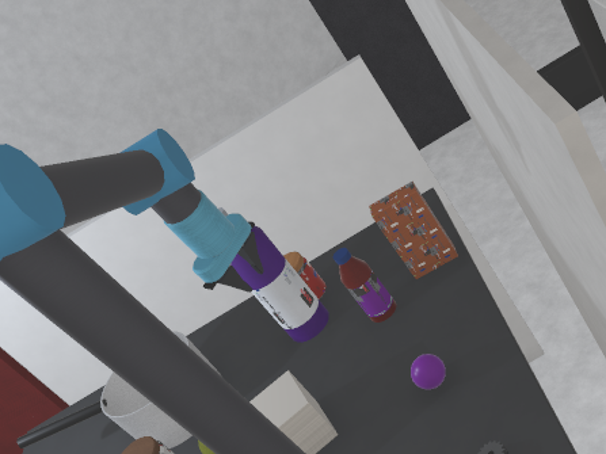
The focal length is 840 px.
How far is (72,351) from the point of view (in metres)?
2.121

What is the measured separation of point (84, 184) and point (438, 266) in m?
0.883

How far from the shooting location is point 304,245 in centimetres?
204.7

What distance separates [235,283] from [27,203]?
567 mm

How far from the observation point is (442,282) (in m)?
1.528

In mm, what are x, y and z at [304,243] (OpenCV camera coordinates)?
(4, 39, 2043)

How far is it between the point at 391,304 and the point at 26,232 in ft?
3.150

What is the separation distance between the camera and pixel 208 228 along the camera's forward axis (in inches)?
44.87

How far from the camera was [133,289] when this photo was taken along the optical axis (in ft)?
6.733

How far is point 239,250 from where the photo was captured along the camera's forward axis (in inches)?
47.19

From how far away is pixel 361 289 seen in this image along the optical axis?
1501 mm

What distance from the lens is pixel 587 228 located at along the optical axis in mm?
836

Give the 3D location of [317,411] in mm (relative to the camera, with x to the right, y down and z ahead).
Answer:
(25, 301, 1379)

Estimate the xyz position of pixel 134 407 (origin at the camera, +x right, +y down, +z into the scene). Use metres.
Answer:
(-0.331, 0.359, 1.738)

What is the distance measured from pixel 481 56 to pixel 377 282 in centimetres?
71.1

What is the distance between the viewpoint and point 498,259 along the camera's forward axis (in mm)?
2738
